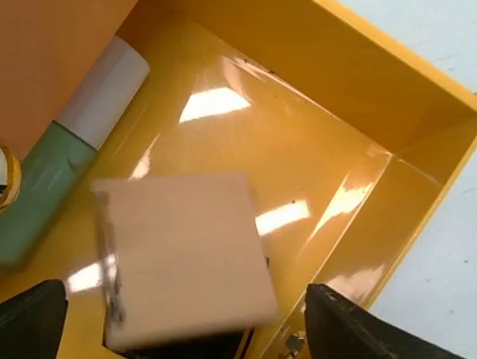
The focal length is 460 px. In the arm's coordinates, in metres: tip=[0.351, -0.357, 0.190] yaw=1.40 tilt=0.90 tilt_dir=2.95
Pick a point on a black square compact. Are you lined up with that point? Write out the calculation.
Black square compact: pixel (186, 354)
Where the gripper would land if lowered straight down: (184, 282)
Offset right in the picture ≈ 0.001 m
Offset up in the picture ≈ -0.033 m
Picture right, in the arm's axes = (cos(yaw), sin(yaw)) = (cos(1.40), sin(1.40)) = (0.170, 0.985)
Picture up, in the arm's axes = (-sin(yaw), cos(yaw)) = (-0.985, 0.170)
Move = offset right * picture right + offset up * picture up = 0.001 * (0.170, 0.985) + (-0.033) * (-0.985, 0.170) = (0.033, -0.005) m
Target = tip + move = (0.351, -0.357) + (0.033, -0.005) = (0.384, -0.362) m
Length of the move = sqrt(0.033^2 + (-0.005)^2) = 0.033 m
Lined up (within 0.02 m)? 0.033 >= 0.02, so no
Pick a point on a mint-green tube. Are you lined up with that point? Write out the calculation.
Mint-green tube: pixel (38, 188)
Where the gripper would land if lowered straight down: (184, 282)
Offset right in the picture ≈ -0.064 m
Offset up in the picture ≈ 0.040 m
Picture right, in the arm's axes = (cos(yaw), sin(yaw)) = (cos(1.40), sin(1.40)) = (0.170, 0.985)
Picture up, in the arm's axes = (-sin(yaw), cos(yaw)) = (-0.985, 0.170)
Move = offset right * picture right + offset up * picture up = -0.064 * (0.170, 0.985) + 0.040 * (-0.985, 0.170) = (-0.050, -0.056) m
Target = tip + move = (0.351, -0.357) + (-0.050, -0.056) = (0.301, -0.413) m
Length of the move = sqrt((-0.050)^2 + (-0.056)^2) = 0.075 m
Lined up (within 0.02 m)? 0.075 >= 0.02, so no
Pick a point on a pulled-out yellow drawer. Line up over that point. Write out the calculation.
Pulled-out yellow drawer: pixel (384, 94)
Where the gripper would land if lowered straight down: (184, 282)
Offset right in the picture ≈ 0.077 m
Offset up in the picture ≈ 0.073 m
Picture right, in the arm's axes = (cos(yaw), sin(yaw)) = (cos(1.40), sin(1.40)) = (0.170, 0.985)
Picture up, in the arm's axes = (-sin(yaw), cos(yaw)) = (-0.985, 0.170)
Move = offset right * picture right + offset up * picture up = 0.077 * (0.170, 0.985) + 0.073 * (-0.985, 0.170) = (-0.059, 0.088) m
Target = tip + move = (0.351, -0.357) + (-0.059, 0.088) = (0.292, -0.269) m
Length of the move = sqrt((-0.059)^2 + 0.088^2) = 0.106 m
Lined up before the move (within 0.02 m)? 0.106 >= 0.02, so no
